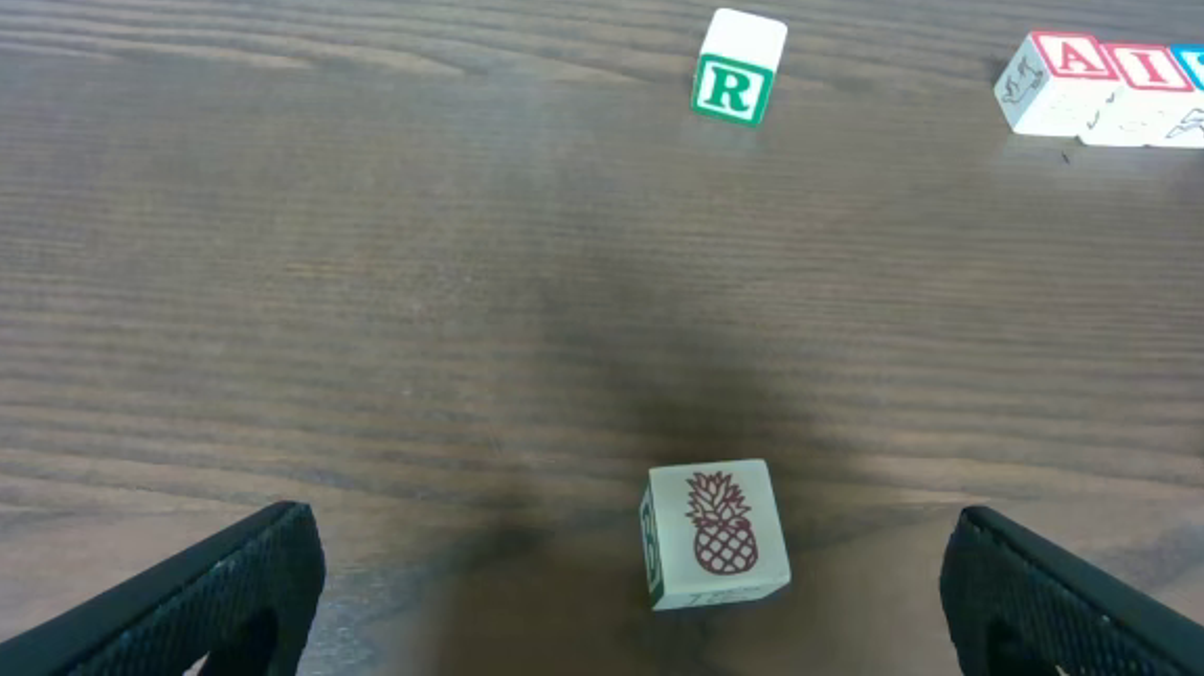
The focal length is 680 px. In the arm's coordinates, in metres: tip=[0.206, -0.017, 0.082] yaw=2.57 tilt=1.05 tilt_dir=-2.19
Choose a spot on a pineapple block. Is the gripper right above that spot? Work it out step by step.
Pineapple block: pixel (717, 559)
Spot straight below the gripper: (591, 635)
Error right in the image: about 0.027 m
Error up in the image: about 0.013 m
Image right, in the arm's axes = (cos(yaw), sin(yaw)) = (cos(2.57), sin(2.57)) = (-0.841, 0.541)
Image up, in the arm's axes = (-sin(yaw), cos(yaw)) = (-0.541, -0.841)
Move = error right * image right + error up * image up = 0.027 * (-0.841, 0.541) + 0.013 * (-0.541, -0.841) = (-0.030, 0.004) m
Target = tip + move = (0.206, -0.017) + (-0.030, 0.004) = (0.176, -0.013) m
Length of the move = sqrt((-0.030)^2 + 0.004^2) = 0.030 m
Lined up (within 0.02 m)? 0.030 >= 0.02, so no
